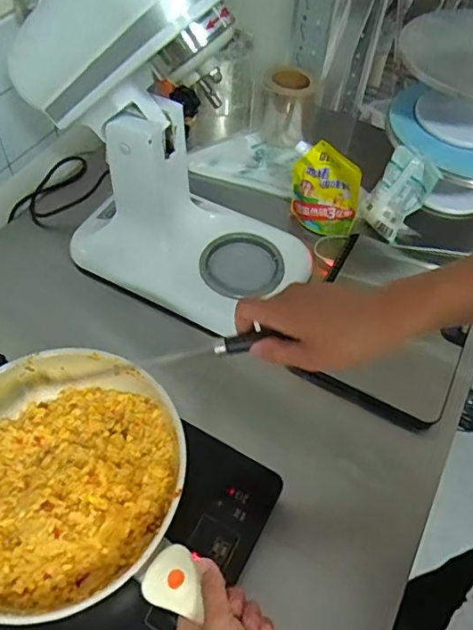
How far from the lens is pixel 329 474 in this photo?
2.894 feet

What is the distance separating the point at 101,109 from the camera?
675 mm

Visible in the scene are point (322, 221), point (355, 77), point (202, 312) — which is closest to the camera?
point (202, 312)

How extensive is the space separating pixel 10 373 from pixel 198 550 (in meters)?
0.289

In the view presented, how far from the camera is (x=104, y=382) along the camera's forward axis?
646 millimetres

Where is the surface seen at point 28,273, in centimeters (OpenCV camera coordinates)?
(-38.3, -7.8, 97.1)

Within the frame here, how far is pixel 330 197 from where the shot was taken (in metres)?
0.884

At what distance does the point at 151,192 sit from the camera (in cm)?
76.8

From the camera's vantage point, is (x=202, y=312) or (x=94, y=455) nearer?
(x=94, y=455)

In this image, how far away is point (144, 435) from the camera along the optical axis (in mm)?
621

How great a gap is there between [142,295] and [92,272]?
9.5 cm

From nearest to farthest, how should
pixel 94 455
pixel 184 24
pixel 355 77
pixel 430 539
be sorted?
pixel 184 24 < pixel 94 455 < pixel 430 539 < pixel 355 77

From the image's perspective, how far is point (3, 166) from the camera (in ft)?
2.953

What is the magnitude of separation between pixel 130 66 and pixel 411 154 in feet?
1.597

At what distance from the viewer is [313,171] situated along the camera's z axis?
34.23 inches

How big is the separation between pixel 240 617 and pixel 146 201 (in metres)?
0.543

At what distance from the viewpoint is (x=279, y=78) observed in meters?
0.996

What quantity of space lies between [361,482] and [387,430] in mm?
94

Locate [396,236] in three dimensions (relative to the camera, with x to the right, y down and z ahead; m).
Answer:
(0.278, -0.138, 0.901)

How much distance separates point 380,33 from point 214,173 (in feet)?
5.721

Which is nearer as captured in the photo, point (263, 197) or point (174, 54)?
point (174, 54)

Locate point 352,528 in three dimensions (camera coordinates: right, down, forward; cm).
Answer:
(18.4, 33.5, 86.0)
